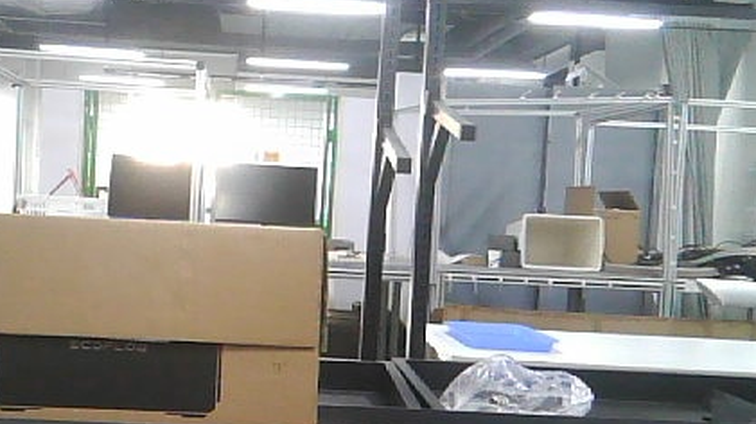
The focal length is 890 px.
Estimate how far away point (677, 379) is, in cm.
202.8
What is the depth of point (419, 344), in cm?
198.3
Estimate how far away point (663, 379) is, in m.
2.027
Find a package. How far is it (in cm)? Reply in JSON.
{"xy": [20, 317], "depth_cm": 96.1}
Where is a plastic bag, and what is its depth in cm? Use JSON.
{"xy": [496, 385], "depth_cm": 173.4}
